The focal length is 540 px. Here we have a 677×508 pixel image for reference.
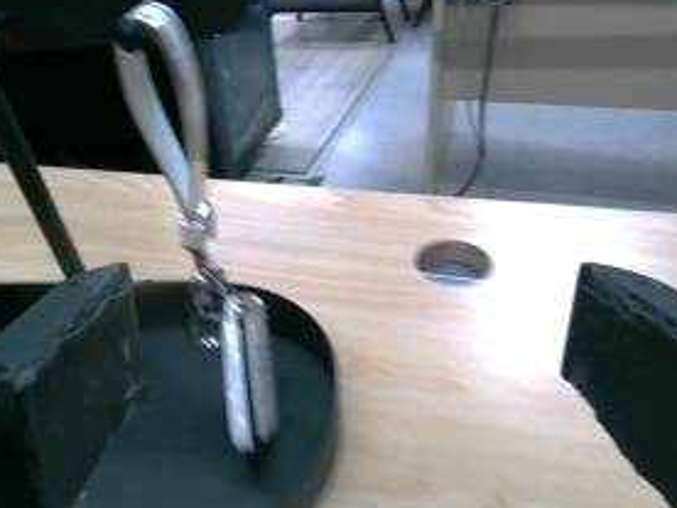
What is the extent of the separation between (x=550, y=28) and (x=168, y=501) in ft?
4.461

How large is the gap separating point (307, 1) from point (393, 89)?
0.979m

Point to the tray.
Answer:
[305,457]

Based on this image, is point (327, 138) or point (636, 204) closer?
point (636, 204)

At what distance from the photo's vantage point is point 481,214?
40.3 centimetres

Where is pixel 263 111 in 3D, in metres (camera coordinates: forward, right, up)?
(2.017, -0.285, 0.538)

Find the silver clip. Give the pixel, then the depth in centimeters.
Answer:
(234, 366), 22.6 centimeters

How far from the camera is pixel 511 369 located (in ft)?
0.930

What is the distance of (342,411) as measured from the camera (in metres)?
0.267

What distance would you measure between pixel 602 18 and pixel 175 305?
1304 mm

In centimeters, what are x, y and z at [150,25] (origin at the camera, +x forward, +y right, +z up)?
(16.1, -5.8, 7.0)

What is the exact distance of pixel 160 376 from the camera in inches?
11.18

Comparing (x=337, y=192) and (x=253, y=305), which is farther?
(x=337, y=192)

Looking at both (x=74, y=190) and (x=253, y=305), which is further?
(x=74, y=190)

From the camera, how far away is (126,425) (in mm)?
259

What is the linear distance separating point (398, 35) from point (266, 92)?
142.4 cm

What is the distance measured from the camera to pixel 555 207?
40.5cm

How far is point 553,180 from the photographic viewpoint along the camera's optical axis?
1.712 metres

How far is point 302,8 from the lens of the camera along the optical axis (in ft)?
9.931
